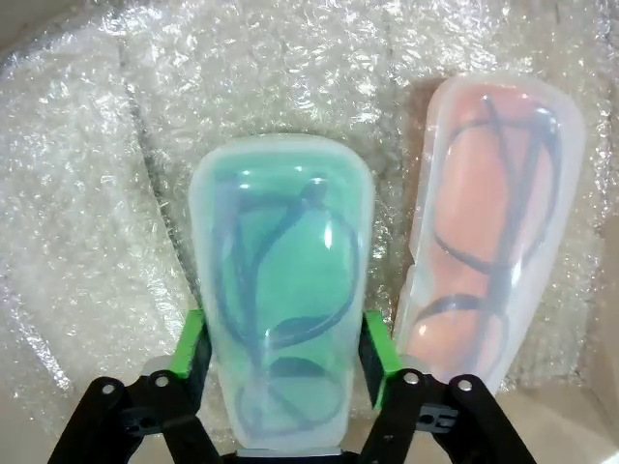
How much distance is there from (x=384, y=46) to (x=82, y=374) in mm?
233

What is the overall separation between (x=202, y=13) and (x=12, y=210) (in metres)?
0.129

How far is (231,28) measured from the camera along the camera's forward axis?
10.2 centimetres

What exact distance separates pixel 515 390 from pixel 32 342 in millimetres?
300

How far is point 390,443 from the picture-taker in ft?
0.241

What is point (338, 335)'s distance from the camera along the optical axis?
0.119 meters

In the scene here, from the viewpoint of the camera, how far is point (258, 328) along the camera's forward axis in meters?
0.117

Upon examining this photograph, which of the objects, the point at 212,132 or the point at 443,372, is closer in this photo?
the point at 212,132

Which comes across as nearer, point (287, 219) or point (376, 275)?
point (287, 219)

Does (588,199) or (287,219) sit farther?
(588,199)

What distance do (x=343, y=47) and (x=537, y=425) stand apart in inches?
8.82

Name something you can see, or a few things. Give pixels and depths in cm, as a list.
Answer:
- mint green case (280, 291): 11.3 cm
- pale pink case (493, 232): 11.8 cm

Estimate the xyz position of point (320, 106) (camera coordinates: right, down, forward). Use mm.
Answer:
(4, -46, 117)

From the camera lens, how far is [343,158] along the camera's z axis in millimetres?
104

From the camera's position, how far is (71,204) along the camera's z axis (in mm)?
127

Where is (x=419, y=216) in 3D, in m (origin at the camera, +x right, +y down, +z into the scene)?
(0.040, -0.008, 0.125)

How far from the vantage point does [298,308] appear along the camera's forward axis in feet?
0.377

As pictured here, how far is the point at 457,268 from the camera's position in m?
0.126
